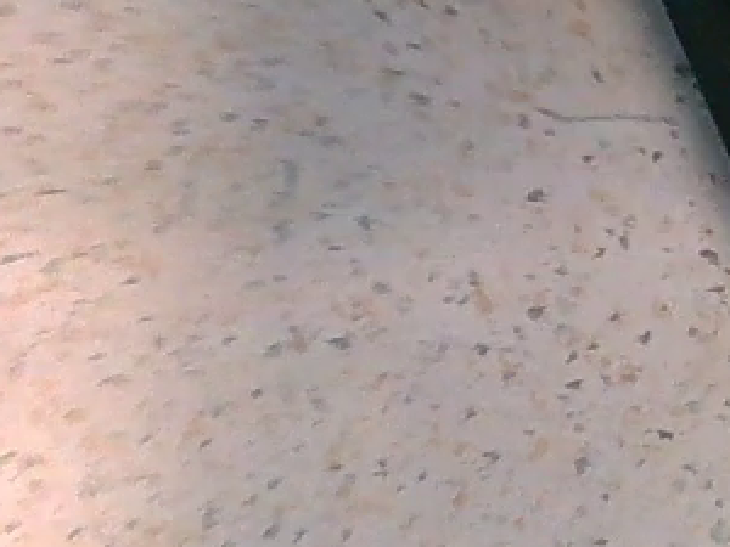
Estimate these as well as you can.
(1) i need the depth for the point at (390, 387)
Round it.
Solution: About 8in
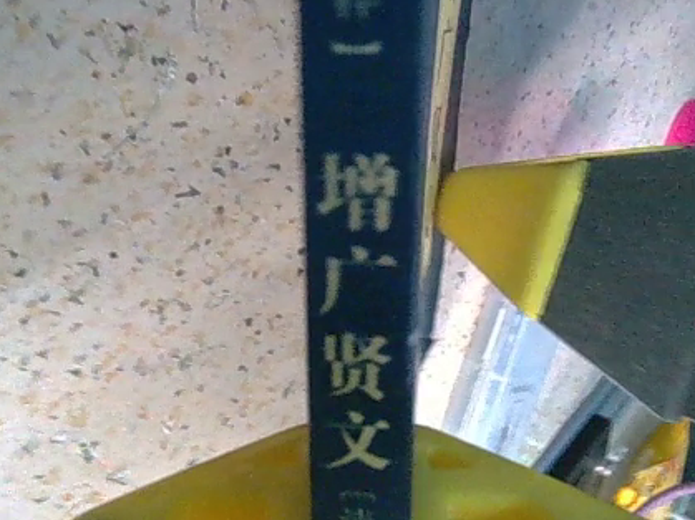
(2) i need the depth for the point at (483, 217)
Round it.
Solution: About 6in
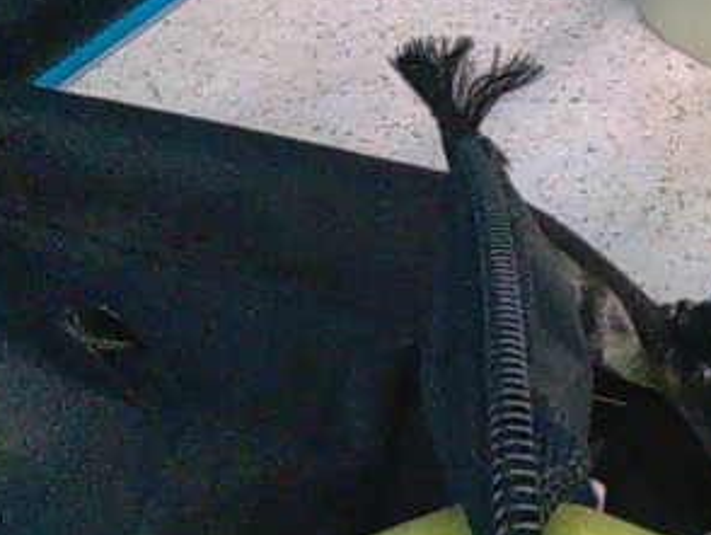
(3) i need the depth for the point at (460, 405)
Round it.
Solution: About 4in
